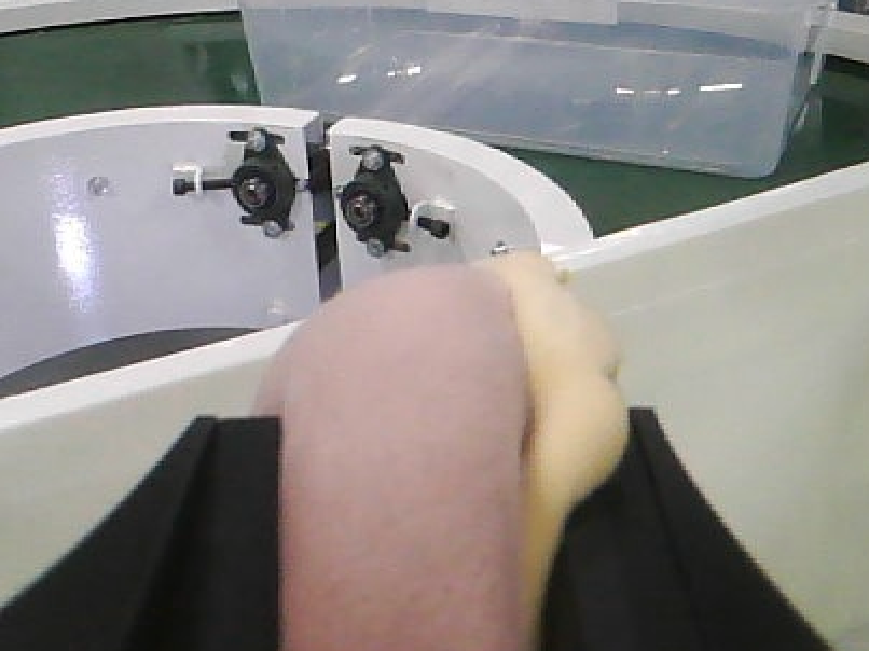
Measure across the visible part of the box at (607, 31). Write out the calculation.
Actual span ≈ 54.7 cm
Edge pixels: (244, 20), (813, 38)
Span in pixels = √((813 - 244)² + (38 - 20)²) = 569 px
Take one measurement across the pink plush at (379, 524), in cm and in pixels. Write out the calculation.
Actual span ≈ 2.2 cm
Edge pixels: (283, 526), (520, 522)
Span in pixels = √((520 - 283)² + (526 - 522)²) = 237 px
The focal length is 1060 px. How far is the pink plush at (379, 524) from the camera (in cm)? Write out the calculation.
Distance = focal length × actual span / span in pixels = 1060 × 2.2 / 237 = 9.8 cm
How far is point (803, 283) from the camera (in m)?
0.374
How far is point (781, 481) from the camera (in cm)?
40.8
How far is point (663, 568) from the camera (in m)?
0.091
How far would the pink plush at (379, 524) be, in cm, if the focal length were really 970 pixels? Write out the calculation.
Distance = focal length × actual span / span in pixels = 970 × 2.2 / 237 = 9.0 cm
